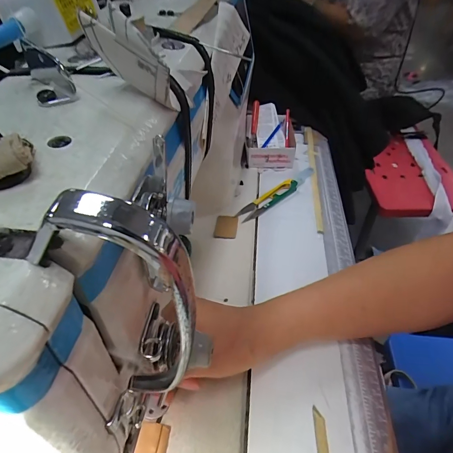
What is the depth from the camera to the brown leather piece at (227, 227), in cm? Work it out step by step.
Edge pixels: (214, 227), (237, 227)
Real size parallel to the image plane ≈ 2.7 cm
Size in the image = 237 - 214 = 23 px
Focal length ≈ 350 px
Distance from the camera = focal length * real size / size in the image = 350 * 2.7 / 23 = 41.1 cm
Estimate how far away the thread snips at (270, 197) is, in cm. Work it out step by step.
Edge pixels: (236, 217), (293, 179)
Real size parallel to the image plane ≈ 9.0 cm
Size in the image = sqrt((293 - 236)^2 + (217 - 179)^2) = 69 px
Distance from the camera = focal length * real size / size in the image = 350 * 9.0 / 69 = 45.7 cm
